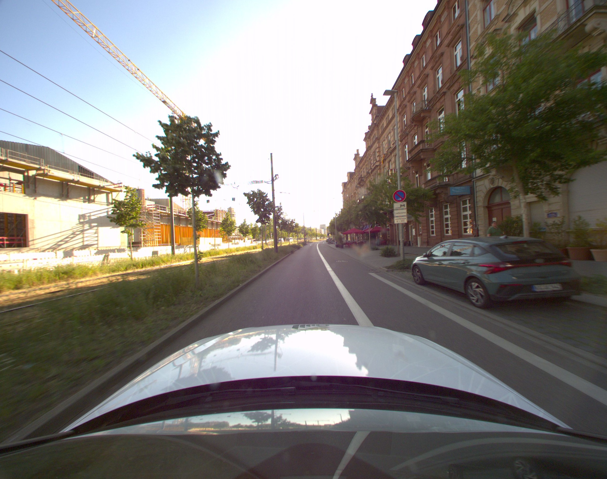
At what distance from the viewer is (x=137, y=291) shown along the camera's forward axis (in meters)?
5.30

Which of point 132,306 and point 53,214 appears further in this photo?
point 53,214

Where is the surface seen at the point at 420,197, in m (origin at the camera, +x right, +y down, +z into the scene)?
(7.81, -2.80, 15.70)

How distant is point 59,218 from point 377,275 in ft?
124

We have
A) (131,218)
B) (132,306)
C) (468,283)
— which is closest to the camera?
(132,306)

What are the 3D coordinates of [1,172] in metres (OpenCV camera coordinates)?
(-35.64, -7.53, 26.41)

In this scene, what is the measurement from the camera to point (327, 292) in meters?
6.73

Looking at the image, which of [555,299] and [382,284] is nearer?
[555,299]

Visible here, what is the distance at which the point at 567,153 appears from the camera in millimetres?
5662

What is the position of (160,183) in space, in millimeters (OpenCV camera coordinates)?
(-4187, -1555, 6468)

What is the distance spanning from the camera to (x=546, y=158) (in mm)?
6305

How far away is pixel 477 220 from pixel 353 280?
11915 mm

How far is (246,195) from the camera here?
16362 mm

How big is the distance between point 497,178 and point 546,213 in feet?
9.28

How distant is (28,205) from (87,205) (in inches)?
236

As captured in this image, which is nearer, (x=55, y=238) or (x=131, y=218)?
(x=131, y=218)

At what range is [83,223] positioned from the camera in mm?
30219

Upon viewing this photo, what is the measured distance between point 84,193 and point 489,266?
4291 cm

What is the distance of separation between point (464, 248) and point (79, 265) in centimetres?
1952

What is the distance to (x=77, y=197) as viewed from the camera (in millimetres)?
29693

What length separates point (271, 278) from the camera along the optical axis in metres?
9.17

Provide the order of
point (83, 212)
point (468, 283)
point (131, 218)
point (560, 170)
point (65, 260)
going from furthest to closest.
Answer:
point (83, 212) > point (131, 218) > point (65, 260) > point (560, 170) > point (468, 283)

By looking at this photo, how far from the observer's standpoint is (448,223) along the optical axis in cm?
1901
